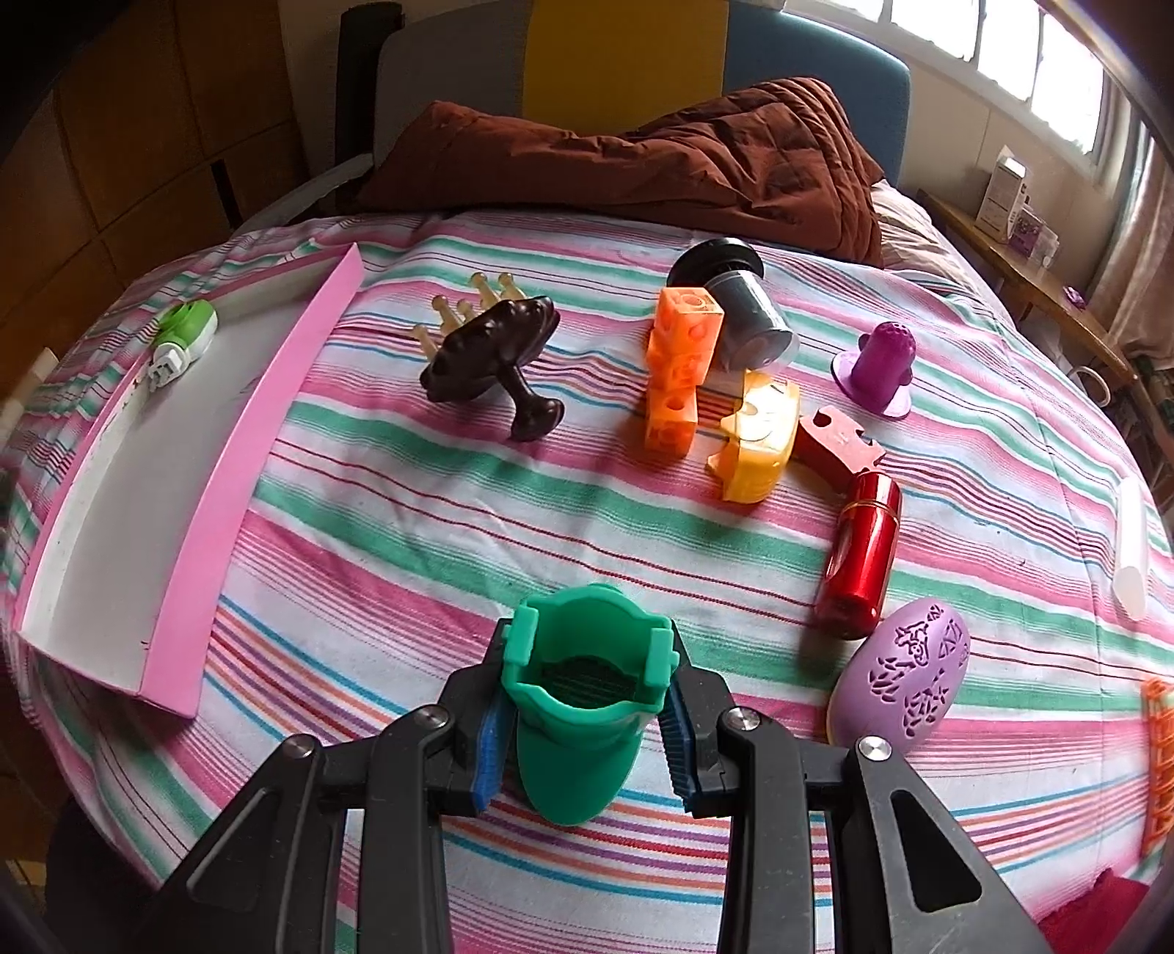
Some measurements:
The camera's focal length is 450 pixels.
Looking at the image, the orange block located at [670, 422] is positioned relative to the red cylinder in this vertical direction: up.
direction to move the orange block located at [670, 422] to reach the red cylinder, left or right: right
